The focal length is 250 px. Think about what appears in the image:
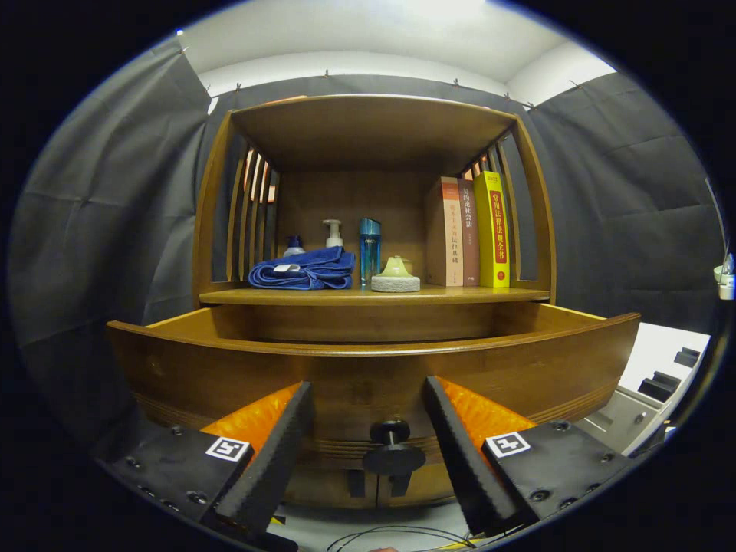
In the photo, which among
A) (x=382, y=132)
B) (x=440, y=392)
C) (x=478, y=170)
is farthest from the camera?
(x=478, y=170)

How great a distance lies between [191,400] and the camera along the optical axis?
0.148m

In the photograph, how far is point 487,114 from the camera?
0.381 metres

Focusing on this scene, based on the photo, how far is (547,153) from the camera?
1136mm

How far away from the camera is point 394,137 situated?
0.529 m

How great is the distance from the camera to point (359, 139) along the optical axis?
538mm

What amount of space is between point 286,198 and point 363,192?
24.2 cm

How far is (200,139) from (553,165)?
210.7cm

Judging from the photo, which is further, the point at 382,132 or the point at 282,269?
the point at 382,132

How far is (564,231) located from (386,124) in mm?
1247

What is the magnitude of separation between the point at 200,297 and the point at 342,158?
55.7 centimetres

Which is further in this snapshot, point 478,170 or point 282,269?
point 478,170

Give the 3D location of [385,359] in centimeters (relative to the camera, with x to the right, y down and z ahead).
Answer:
(1.1, 6.1, 15.1)

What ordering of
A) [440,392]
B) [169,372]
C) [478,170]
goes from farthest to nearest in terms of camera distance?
[478,170] > [169,372] > [440,392]

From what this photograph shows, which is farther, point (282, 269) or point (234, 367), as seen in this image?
point (282, 269)

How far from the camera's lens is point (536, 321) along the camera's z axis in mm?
342

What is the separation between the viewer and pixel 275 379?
149 millimetres

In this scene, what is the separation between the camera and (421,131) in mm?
491

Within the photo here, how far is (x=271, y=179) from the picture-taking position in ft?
2.184

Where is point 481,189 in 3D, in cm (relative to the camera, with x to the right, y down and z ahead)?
(26.3, -23.2, 51.1)

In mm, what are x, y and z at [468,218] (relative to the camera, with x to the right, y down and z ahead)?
(233, -157, 541)

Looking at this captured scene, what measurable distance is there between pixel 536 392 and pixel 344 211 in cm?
70.2

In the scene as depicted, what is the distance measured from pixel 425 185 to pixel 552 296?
21.90 inches
